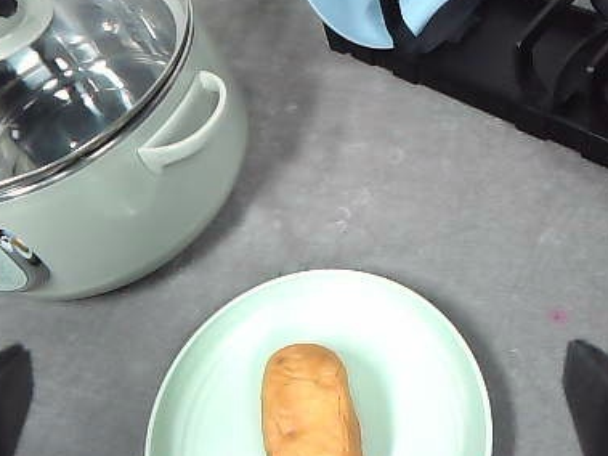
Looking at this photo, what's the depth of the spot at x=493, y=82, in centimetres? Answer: Roughly 55.4 cm
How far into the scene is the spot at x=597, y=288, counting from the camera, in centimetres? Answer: Roughly 44.9 cm
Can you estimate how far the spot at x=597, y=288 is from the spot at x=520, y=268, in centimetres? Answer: Roughly 4.6 cm
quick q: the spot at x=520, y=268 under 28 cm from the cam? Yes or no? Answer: No
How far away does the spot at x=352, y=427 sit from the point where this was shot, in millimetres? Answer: Roughly 392 mm
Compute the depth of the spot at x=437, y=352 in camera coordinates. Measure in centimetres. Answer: Roughly 43.9 cm
